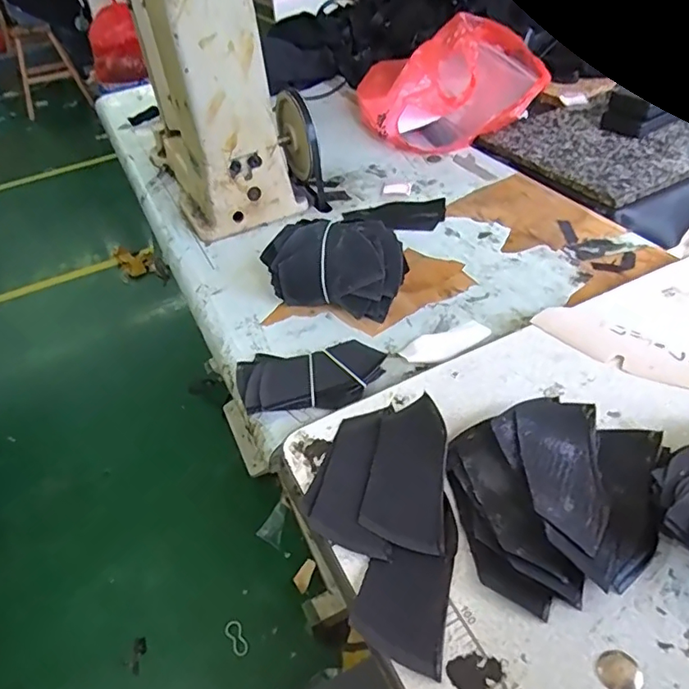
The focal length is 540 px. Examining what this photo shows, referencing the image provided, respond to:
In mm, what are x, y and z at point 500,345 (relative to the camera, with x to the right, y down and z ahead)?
(150, 1, 526)

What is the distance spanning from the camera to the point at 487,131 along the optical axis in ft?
2.892

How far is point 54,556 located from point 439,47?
133.5 cm

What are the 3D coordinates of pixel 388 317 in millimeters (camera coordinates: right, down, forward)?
(48, -30, 600)

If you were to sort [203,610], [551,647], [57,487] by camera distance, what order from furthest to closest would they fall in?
[57,487], [203,610], [551,647]

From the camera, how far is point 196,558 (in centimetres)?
119.3

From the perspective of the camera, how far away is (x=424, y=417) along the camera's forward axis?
17.57 inches

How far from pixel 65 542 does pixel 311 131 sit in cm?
110.0

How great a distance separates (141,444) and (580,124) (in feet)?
4.033

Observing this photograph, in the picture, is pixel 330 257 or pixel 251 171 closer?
pixel 330 257

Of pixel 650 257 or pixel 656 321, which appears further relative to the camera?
pixel 650 257

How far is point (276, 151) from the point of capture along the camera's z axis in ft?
2.412

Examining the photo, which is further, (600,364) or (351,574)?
(600,364)

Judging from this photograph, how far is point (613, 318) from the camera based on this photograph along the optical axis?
20.98 inches

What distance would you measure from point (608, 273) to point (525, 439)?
308 mm

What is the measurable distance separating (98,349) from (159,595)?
3.792 ft

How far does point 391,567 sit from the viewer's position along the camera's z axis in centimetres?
37.8

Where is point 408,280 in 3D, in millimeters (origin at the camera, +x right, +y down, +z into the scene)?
(76, -77, 653)

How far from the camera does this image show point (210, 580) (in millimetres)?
1157

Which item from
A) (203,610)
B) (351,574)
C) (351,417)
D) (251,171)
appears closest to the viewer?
(351,574)

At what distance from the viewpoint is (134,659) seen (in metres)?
1.051

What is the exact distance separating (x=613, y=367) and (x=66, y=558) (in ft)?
4.067

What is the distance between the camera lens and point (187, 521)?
4.119 feet
